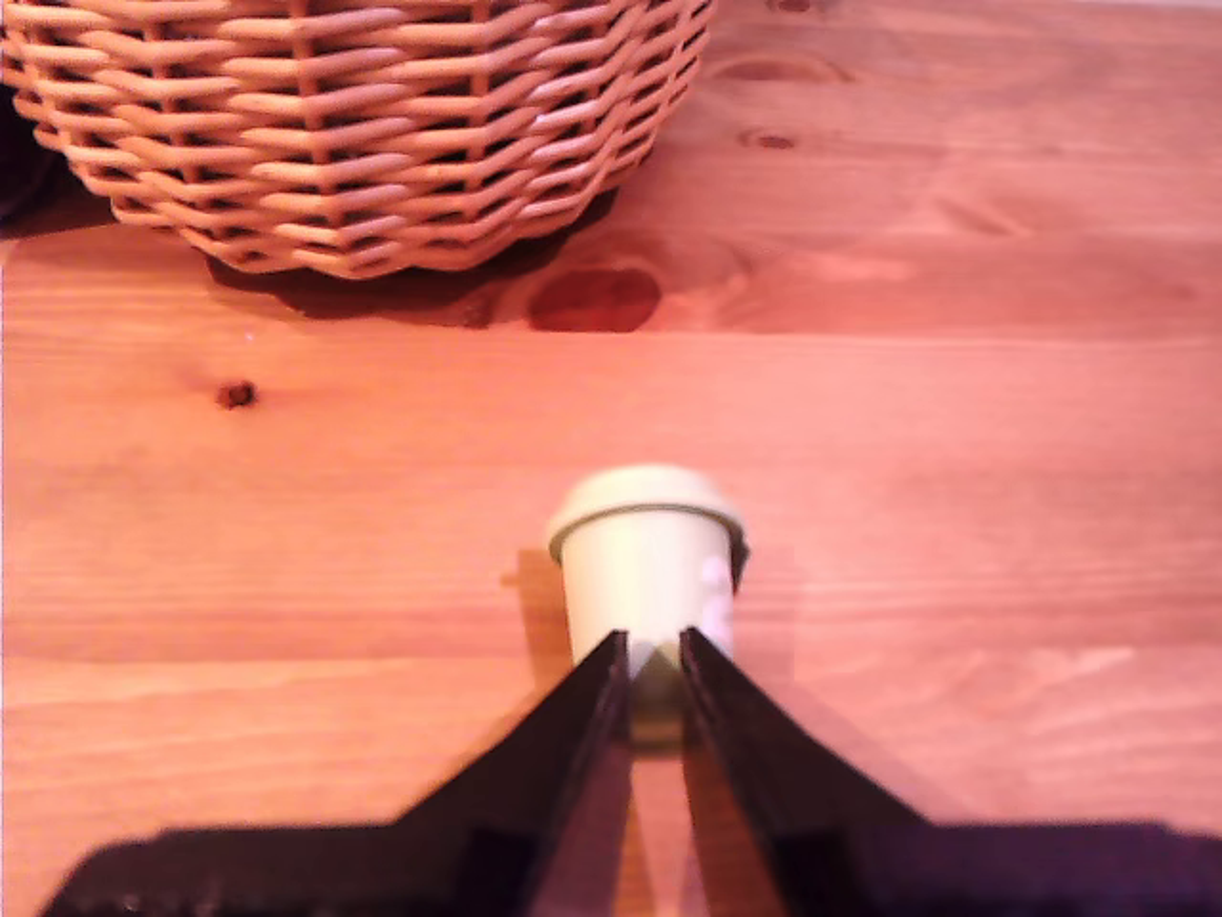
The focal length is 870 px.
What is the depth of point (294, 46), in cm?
16.2
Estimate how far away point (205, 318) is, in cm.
22.0
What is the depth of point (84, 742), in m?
0.15
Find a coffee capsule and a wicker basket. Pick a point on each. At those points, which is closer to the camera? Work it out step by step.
Coffee capsule: pixel (650, 562), depth ≈ 13.5 cm
Wicker basket: pixel (361, 123), depth ≈ 17.6 cm
Comparison: 13.5 < 17.6
Answer: coffee capsule
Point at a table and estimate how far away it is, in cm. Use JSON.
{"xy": [955, 442], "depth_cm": 20.4}
